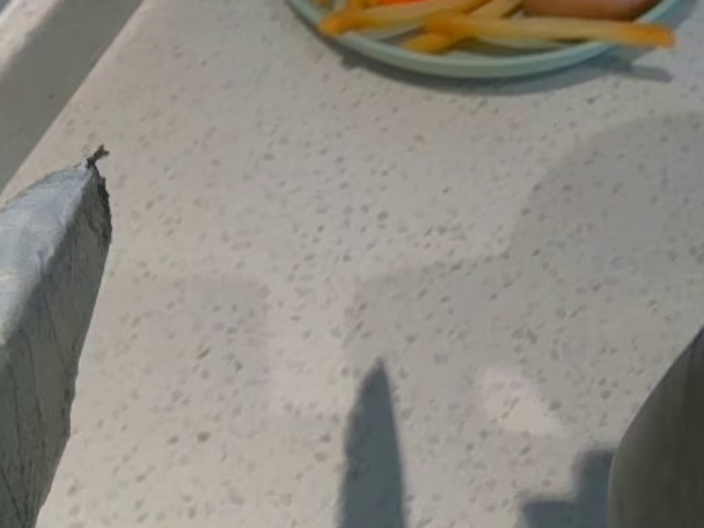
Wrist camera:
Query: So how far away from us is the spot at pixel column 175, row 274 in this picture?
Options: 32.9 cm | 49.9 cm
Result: 32.9 cm
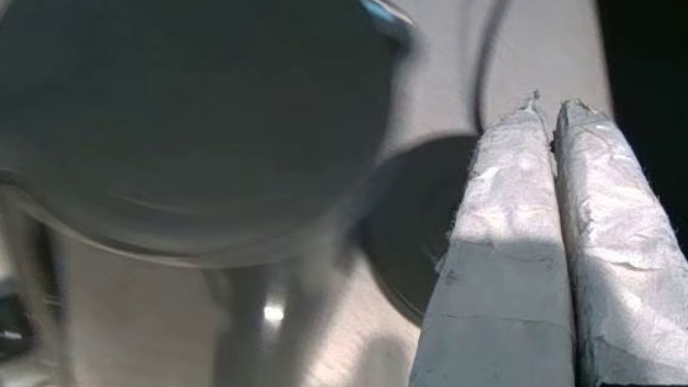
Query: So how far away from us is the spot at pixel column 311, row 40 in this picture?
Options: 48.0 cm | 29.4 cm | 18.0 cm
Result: 29.4 cm
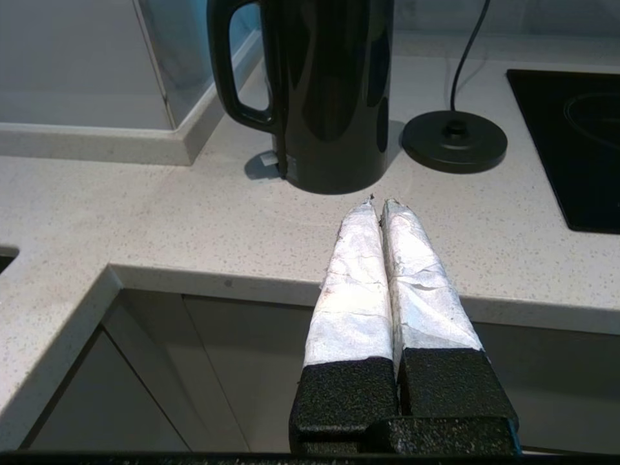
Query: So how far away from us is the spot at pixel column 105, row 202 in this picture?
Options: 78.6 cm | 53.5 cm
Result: 53.5 cm
